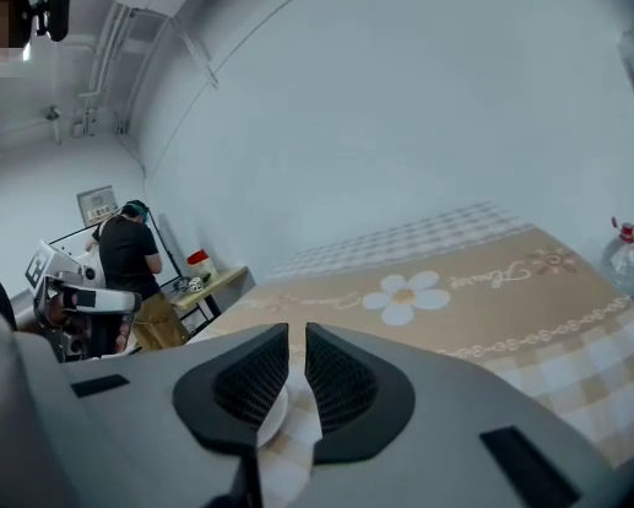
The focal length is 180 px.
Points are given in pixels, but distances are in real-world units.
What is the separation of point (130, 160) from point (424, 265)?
324.3cm

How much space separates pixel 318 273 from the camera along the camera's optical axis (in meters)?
0.696

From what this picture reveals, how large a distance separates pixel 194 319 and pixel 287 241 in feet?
6.309

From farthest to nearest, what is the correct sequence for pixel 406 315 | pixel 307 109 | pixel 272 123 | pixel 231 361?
pixel 272 123 > pixel 307 109 > pixel 406 315 > pixel 231 361

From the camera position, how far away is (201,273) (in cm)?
139.4

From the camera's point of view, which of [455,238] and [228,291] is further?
[228,291]

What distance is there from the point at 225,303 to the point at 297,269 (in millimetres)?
1650

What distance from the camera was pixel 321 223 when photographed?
103.8 cm

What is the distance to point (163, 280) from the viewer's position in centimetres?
179.7

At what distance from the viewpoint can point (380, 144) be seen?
0.738 meters

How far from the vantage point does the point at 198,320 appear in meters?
2.121

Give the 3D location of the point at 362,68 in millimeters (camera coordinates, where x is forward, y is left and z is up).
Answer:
(599, -236, 834)

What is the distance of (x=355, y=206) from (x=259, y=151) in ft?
2.204

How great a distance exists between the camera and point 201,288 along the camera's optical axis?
4.094ft

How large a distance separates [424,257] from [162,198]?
2.599 metres

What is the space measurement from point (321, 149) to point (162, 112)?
184.0 centimetres

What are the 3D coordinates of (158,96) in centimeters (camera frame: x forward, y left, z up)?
(108.3, 161.0, 161.1)

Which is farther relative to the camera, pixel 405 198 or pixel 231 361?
pixel 405 198

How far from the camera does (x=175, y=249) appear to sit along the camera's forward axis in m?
2.066

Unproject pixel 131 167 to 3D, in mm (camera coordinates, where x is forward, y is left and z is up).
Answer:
(1588, 2467, 1110)

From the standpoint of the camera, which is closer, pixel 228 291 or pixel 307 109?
pixel 307 109

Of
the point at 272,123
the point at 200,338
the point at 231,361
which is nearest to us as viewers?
the point at 231,361

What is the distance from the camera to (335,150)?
0.827 metres
